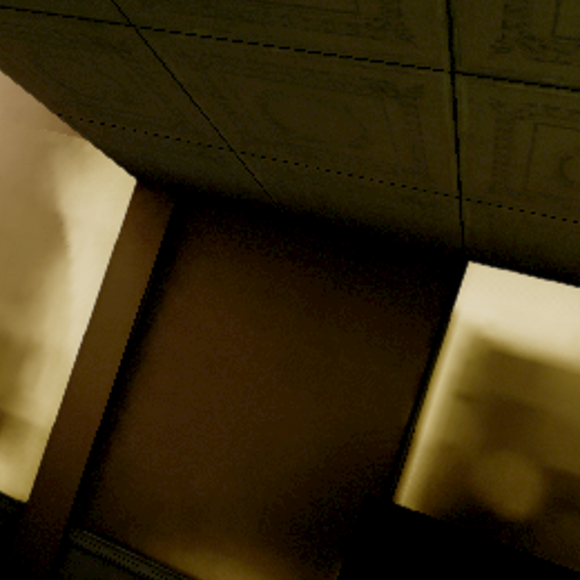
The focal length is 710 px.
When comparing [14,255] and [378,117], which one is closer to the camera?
[378,117]

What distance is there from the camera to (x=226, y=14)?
6.67ft

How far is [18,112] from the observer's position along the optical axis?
4.79m

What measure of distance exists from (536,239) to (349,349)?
1.16 m

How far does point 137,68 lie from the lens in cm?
260

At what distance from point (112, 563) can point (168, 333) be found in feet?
4.50

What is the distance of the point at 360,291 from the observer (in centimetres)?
396

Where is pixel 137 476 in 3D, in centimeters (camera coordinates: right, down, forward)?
(-91, 109, 403)

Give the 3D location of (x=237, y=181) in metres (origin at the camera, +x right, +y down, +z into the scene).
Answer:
(-0.29, -0.55, 3.71)

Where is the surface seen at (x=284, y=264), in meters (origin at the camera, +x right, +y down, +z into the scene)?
(-0.06, -0.13, 4.10)

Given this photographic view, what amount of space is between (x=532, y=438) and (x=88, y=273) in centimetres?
271

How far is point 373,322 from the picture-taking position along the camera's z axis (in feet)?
12.8

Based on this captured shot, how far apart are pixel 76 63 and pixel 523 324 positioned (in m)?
2.45

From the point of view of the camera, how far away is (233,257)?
13.7 feet

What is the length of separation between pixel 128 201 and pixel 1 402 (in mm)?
1514

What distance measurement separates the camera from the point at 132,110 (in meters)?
3.09

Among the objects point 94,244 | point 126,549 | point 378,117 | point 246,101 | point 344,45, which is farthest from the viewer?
point 94,244

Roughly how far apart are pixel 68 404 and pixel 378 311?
192 cm

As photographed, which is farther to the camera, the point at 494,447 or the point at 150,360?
the point at 150,360

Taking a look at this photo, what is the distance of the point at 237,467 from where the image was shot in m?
3.91

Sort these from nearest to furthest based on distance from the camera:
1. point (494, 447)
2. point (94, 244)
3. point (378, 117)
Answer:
point (378, 117) < point (494, 447) < point (94, 244)

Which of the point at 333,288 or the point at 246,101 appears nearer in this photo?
the point at 246,101

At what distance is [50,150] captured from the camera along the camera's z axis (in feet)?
15.3
